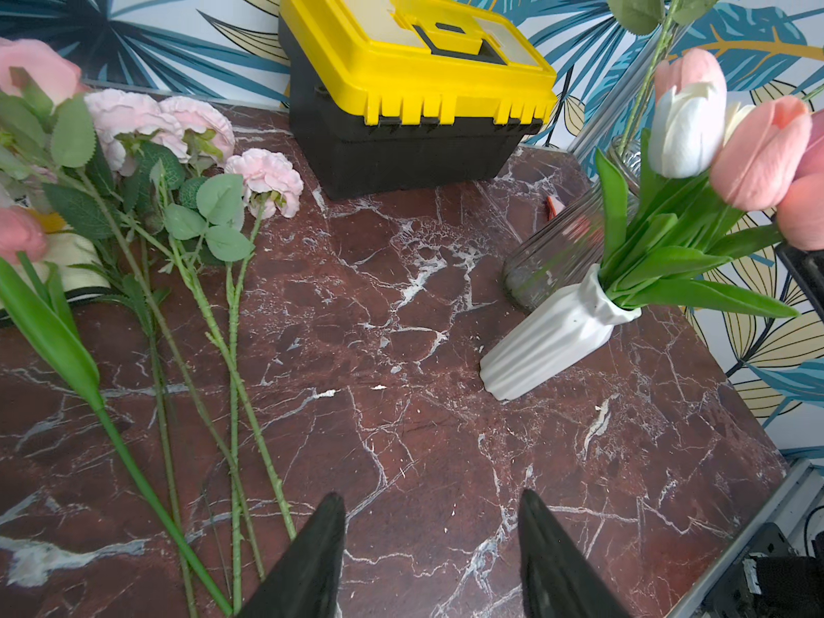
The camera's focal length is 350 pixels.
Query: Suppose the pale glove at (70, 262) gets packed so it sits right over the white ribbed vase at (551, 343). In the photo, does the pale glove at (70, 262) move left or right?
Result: Right.
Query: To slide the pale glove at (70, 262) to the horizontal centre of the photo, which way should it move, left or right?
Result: Right.
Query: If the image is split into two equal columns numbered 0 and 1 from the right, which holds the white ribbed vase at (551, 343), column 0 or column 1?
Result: Column 0.
